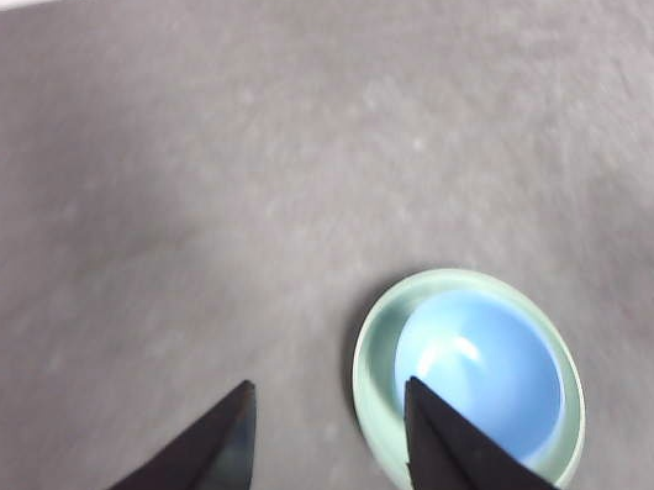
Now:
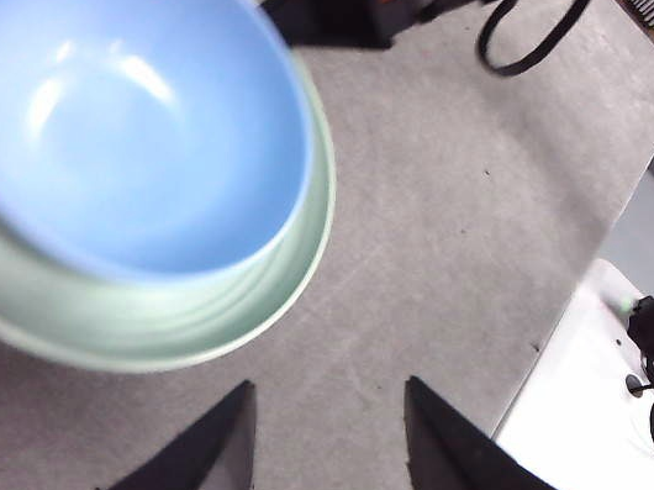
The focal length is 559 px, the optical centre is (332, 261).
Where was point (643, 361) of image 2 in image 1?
out of view
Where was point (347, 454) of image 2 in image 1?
out of view
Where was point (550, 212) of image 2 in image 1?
out of view
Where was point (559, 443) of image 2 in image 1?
out of view
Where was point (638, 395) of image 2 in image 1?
out of view
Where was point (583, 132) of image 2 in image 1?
out of view
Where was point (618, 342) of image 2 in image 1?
out of view
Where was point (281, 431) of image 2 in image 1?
out of view
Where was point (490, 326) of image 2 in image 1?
out of view
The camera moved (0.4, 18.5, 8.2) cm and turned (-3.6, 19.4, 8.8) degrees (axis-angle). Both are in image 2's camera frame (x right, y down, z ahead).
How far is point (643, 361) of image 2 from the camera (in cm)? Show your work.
Match in image 1: out of view, so can't triangulate
Depth ≈ 49.5 cm
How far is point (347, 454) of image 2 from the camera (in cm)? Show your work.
Match in image 1: out of view, so can't triangulate
Depth ≈ 32.6 cm
